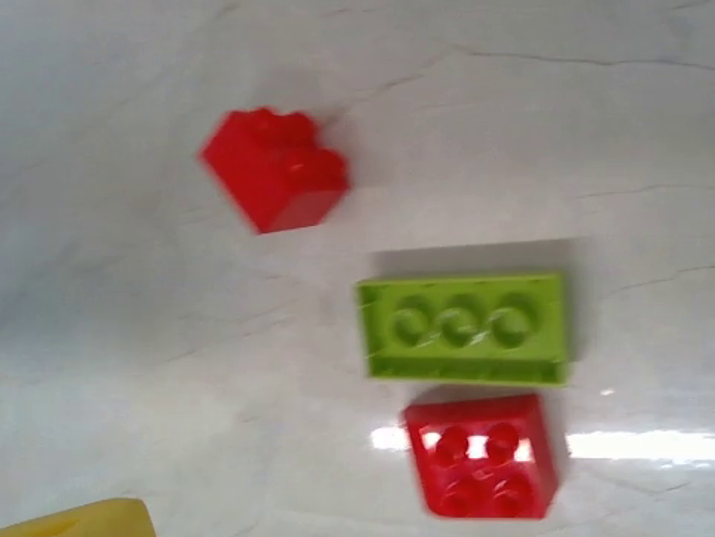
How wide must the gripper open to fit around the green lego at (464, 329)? roughly 3.1 centimeters
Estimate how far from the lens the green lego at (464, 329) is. roughly 17.5 centimeters
